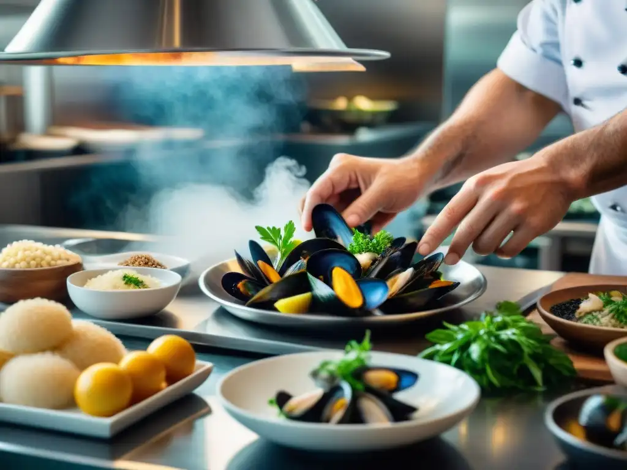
Can you estimate how long the green herb garnish at pixel [501, 351] is? In cm, please. Roughly is fine. Just the number.
15

the lemon at pixel [103, 390], width
In cm, please. Roughly is fine. Just the number.
5

What's the as-the-crow-flies distance from the green herb garnish at pixel [501, 351] to the white bowl at pixel [292, 377]? In cm, please. Roughly is fine. Just the number.
22

How far into the scene is the black mussel shell at pixel [416, 298], counting from the camera? In cm, please. Roughly is fine. Just the number.
138

the depth at the green herb garnish at pixel [501, 351]? In cm, please. Roughly is fine. Just the number.
122

